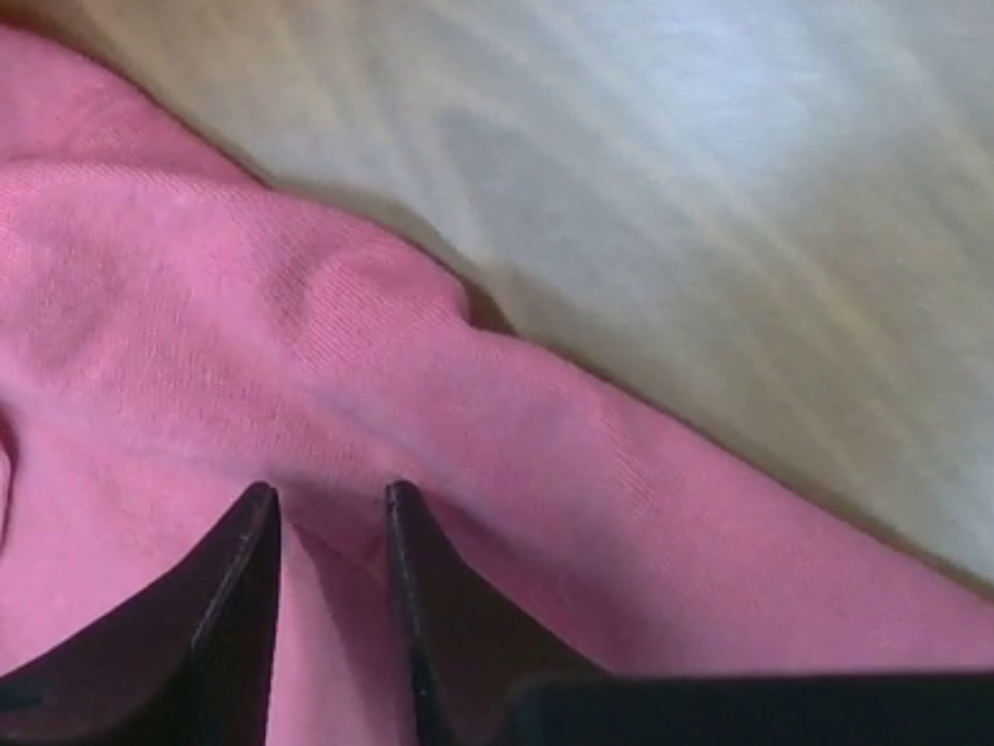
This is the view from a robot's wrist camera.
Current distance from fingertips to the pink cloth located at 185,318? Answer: Estimated at 0.036 m.
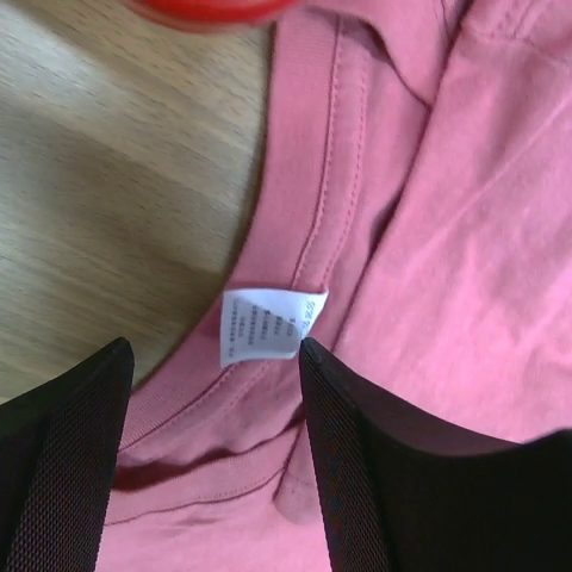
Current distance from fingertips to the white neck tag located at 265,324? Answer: Estimated at 0.019 m.
